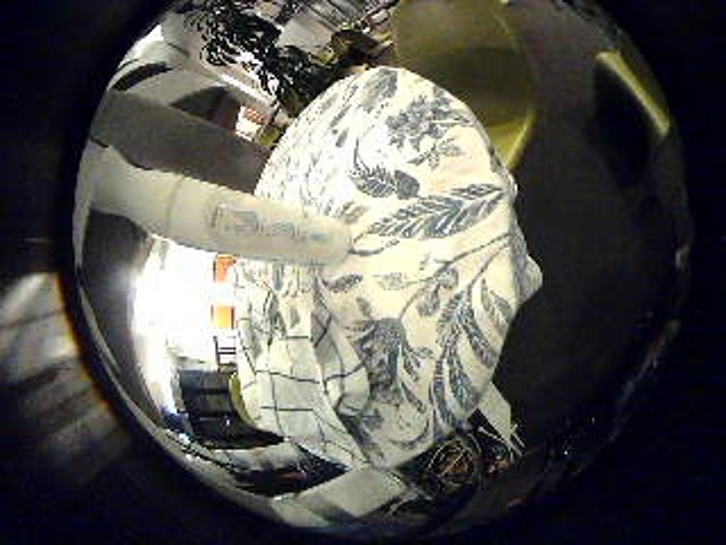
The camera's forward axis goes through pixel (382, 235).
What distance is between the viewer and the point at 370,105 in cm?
21.5

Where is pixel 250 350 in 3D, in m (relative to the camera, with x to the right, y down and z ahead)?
(-0.227, 0.205, 0.196)

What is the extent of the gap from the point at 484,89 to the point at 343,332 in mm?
634

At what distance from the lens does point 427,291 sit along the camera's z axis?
0.113 meters

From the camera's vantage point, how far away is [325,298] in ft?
0.578

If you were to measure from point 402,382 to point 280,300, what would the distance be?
0.242 metres

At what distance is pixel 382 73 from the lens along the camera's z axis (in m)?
0.225

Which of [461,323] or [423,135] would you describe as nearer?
[461,323]

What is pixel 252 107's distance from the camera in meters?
3.157

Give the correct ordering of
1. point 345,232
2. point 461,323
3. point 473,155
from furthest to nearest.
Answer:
point 345,232 → point 473,155 → point 461,323

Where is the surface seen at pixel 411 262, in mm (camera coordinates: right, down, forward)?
(20, 25, 126)

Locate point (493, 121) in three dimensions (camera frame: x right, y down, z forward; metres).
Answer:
(0.321, -0.318, 0.397)

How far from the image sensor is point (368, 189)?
0.566ft

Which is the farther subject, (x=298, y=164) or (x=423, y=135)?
(x=298, y=164)

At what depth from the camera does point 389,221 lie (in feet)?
0.483

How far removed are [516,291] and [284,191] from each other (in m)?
0.415

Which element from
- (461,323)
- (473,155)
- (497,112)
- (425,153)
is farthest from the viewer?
(497,112)

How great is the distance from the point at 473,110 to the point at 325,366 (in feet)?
2.173

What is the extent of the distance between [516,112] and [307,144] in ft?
1.828

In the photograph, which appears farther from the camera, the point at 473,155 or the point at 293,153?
the point at 293,153

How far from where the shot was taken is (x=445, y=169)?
0.126 meters

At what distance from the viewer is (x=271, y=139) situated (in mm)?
2713

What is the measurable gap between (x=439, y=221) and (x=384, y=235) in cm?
4.9
